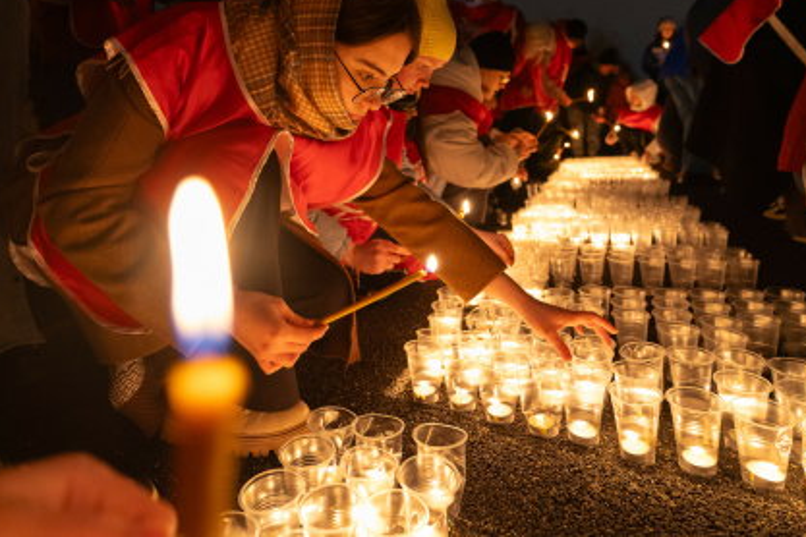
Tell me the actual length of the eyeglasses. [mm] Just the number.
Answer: 139
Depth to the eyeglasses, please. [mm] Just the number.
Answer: 1049
